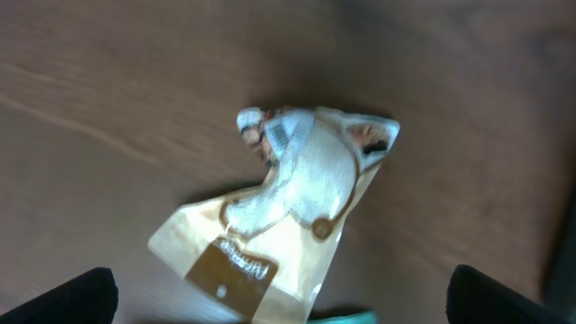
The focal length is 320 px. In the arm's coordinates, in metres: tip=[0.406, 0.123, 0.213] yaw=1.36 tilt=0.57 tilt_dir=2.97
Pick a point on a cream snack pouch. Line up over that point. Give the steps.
Cream snack pouch: pixel (247, 242)
Spot straight below the gripper: (270, 235)
Error right in the image: about -0.021 m
Error up in the image: about -0.006 m
Image right, in the arm's axes = (cos(yaw), sin(yaw)) = (cos(1.36), sin(1.36)) = (0.209, 0.978)
Image up, in the arm's axes = (-sin(yaw), cos(yaw)) = (-0.978, 0.209)
Move = error right * image right + error up * image up = -0.021 * (0.209, 0.978) + (-0.006) * (-0.978, 0.209) = (0.001, -0.022) m
New position = tip + move = (0.406, 0.123) + (0.001, -0.022) = (0.407, 0.101) m
Length of the move = sqrt(0.001^2 + (-0.022)^2) = 0.022 m
Lined up to begin with (within 0.02 m)? 0.022 >= 0.02, so no
